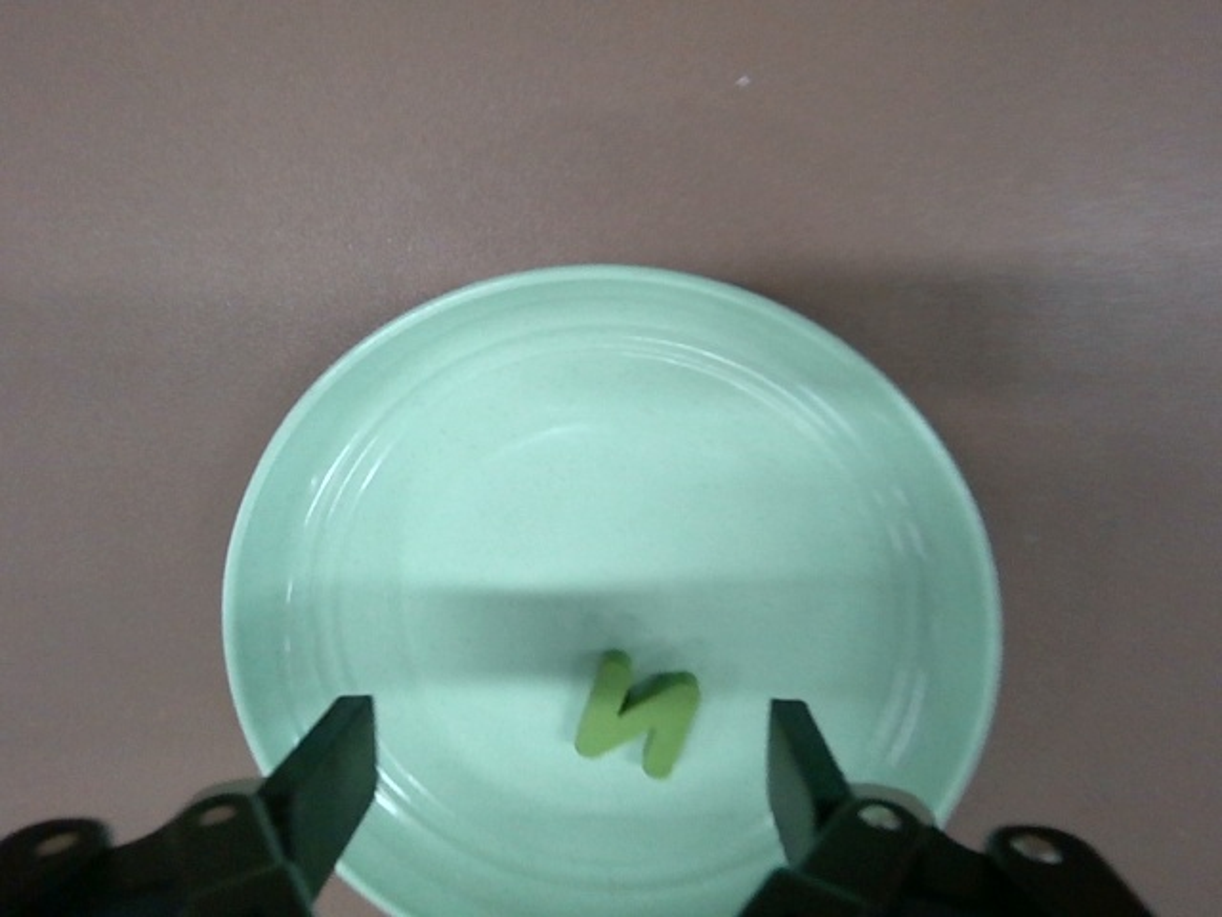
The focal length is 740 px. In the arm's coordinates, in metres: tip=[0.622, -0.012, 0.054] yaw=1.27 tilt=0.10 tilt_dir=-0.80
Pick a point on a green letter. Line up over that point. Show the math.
Green letter: pixel (659, 707)
Spot straight below the gripper: (589, 652)
Gap right in the picture: about 0.020 m
Gap up in the picture: about -0.014 m
Picture right, in the arm's axes = (cos(yaw), sin(yaw)) = (cos(1.27), sin(1.27)) = (0.296, 0.955)
Picture up, in the arm's axes = (-sin(yaw), cos(yaw)) = (-0.955, 0.296)
Move = gap right * picture right + gap up * picture up = 0.020 * (0.296, 0.955) + (-0.014) * (-0.955, 0.296) = (0.019, 0.015) m
Target = tip + move = (0.622, -0.012) + (0.019, 0.015) = (0.641, 0.003) m
Distance to move = sqrt(0.019^2 + 0.015^2) = 0.024 m
Lined up to begin with (within 0.02 m)? 0.024 >= 0.02, so no
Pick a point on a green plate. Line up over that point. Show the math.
Green plate: pixel (566, 467)
Spot straight below the gripper: (589, 652)
Gap right in the picture: about -0.004 m
Gap up in the picture: about 0.054 m
Picture right, in the arm's axes = (cos(yaw), sin(yaw)) = (cos(1.27), sin(1.27)) = (0.296, 0.955)
Picture up, in the arm's axes = (-sin(yaw), cos(yaw)) = (-0.955, 0.296)
Move = gap right * picture right + gap up * picture up = -0.004 * (0.296, 0.955) + 0.054 * (-0.955, 0.296) = (-0.053, 0.012) m
Target = tip + move = (0.622, -0.012) + (-0.053, 0.012) = (0.569, 0.000) m
Distance to move = sqrt((-0.053)^2 + 0.012^2) = 0.054 m
Lined up to begin with (within 0.02 m)? 0.054 >= 0.02, so no
